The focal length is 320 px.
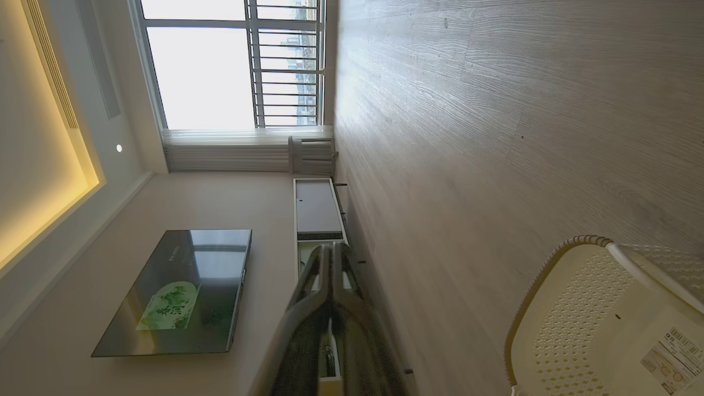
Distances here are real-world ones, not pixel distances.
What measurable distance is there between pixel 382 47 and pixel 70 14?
3253 millimetres

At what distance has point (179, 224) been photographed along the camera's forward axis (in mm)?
2853

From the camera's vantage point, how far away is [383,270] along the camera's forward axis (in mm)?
1859

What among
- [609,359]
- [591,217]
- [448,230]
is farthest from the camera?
[448,230]

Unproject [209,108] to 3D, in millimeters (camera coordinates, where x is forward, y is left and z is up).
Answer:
(4068, 1889, 1186)

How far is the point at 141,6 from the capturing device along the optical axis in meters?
3.507

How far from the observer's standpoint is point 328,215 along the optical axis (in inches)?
91.24

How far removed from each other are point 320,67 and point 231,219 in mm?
2065

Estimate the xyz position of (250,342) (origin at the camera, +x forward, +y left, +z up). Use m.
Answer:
(1.805, 0.593, -0.850)

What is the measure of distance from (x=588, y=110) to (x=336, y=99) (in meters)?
3.214

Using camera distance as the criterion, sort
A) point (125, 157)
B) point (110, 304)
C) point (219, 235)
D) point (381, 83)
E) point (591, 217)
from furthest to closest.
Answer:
1. point (125, 157)
2. point (219, 235)
3. point (110, 304)
4. point (381, 83)
5. point (591, 217)

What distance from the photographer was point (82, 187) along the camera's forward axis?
9.229 ft

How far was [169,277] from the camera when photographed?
6.987ft

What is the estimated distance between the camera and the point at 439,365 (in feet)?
3.791

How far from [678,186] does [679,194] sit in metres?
0.011

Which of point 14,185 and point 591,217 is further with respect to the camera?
point 14,185

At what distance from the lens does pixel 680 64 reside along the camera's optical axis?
1.340 feet

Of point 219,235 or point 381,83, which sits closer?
point 381,83

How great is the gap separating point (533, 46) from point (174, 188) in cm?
372.7

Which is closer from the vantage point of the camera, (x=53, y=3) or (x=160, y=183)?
(x=53, y=3)

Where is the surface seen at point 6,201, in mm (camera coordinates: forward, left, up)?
(2003, 2449, -26)

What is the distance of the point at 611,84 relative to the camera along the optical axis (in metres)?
0.501

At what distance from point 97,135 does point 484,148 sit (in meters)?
3.757
